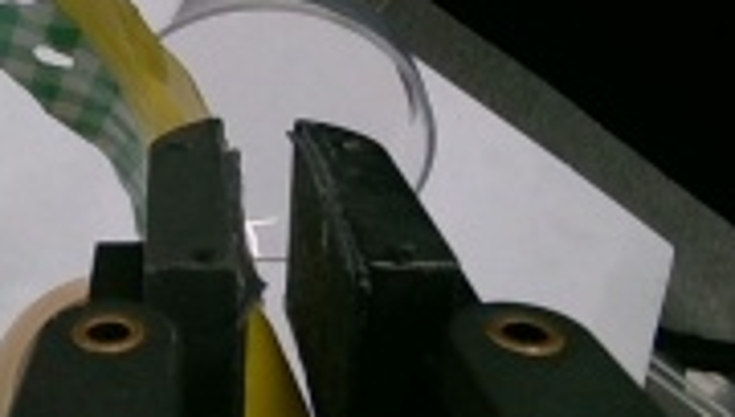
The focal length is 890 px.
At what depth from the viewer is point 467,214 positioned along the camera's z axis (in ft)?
1.487

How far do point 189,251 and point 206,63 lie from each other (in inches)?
4.94

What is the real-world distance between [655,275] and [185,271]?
1.477ft

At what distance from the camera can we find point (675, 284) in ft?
5.190

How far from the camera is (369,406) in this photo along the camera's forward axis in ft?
0.279

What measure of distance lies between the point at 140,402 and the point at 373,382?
27 mm

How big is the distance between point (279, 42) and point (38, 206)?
17.9cm

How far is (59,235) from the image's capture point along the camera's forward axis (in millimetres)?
332

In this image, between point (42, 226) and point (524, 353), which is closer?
point (524, 353)

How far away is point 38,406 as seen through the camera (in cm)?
6.1

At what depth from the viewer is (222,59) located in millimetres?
198

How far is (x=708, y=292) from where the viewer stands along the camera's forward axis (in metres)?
1.609

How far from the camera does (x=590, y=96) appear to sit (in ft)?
4.262

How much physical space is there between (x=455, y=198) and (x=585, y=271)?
0.076 meters

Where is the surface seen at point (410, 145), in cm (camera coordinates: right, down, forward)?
(0.9, -1.5, 21.2)

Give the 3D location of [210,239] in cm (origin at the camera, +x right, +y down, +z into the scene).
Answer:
(-1.5, 0.3, 8.3)

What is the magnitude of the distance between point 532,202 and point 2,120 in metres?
0.270

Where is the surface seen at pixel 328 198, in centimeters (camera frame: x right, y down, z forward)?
(-0.4, -0.1, 9.5)

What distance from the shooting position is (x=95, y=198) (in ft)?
1.145
